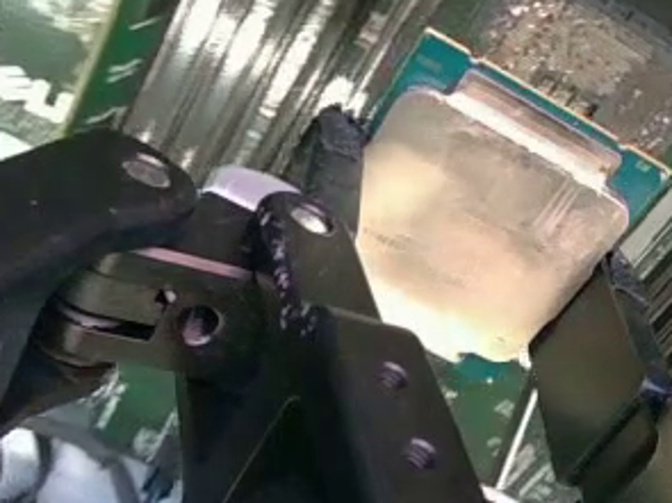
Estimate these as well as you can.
* **camera depth of pixel (87, 419):** 24.7 centimetres
* **depth reading for pixel (600, 89):** 18.4 centimetres
* **pixel (550, 326) camera depth:** 15.2 centimetres
* **pixel (664, 21) depth (from camera):** 17.6 centimetres
* **greater camera distance (pixel (593, 19), pixel (297, 328)):** pixel (593, 19)
* **pixel (94, 458) z distance from camera:** 24.0 centimetres
